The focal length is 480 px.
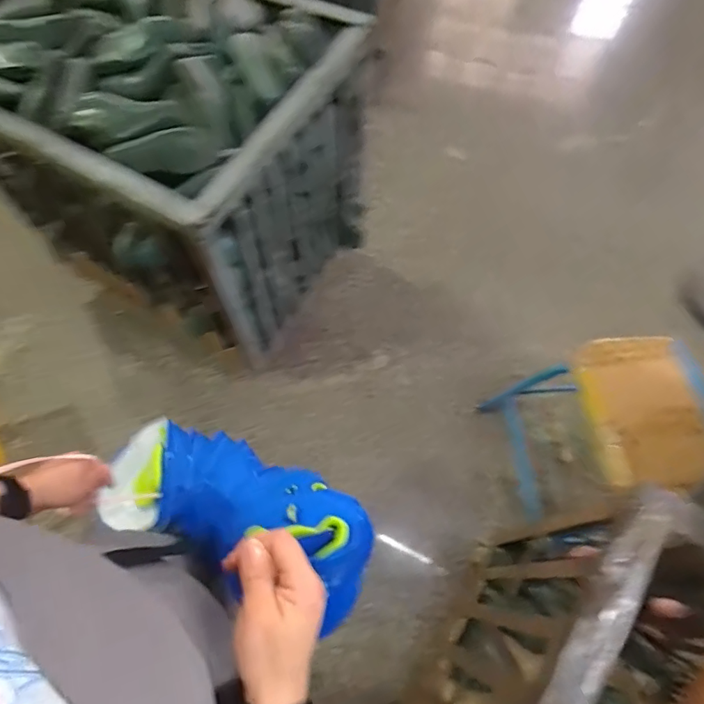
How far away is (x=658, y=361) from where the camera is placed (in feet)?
3.046

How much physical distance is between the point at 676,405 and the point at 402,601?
76.4 centimetres

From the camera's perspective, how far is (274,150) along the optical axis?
80.5 cm

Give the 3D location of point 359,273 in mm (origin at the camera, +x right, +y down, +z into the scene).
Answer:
(22, -266, 1615)

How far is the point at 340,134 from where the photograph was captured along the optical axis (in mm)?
1107

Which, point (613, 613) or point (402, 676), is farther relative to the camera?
point (402, 676)

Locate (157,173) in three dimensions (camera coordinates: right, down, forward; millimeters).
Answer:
(-347, -317, 822)

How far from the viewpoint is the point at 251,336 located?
1.205 metres

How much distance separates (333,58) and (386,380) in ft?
2.900

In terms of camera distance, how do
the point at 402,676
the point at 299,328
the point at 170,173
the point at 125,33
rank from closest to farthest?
the point at 170,173
the point at 125,33
the point at 402,676
the point at 299,328

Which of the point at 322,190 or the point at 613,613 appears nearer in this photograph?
the point at 613,613

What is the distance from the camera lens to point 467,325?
1.504 metres

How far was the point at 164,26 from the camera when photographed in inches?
34.68

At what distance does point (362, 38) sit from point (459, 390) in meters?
0.948

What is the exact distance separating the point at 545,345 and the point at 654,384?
505mm

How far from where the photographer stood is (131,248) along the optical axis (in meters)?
0.975

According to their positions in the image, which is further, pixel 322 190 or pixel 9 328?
pixel 9 328

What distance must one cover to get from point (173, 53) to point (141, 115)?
6.32 inches

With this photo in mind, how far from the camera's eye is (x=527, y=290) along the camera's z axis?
148.0 centimetres

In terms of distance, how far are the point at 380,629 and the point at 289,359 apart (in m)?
0.765

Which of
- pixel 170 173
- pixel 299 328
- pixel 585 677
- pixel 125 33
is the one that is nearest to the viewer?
pixel 585 677

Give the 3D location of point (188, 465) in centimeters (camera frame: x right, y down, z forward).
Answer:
(-25.1, 17.3, 71.7)

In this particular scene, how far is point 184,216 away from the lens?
0.769 meters
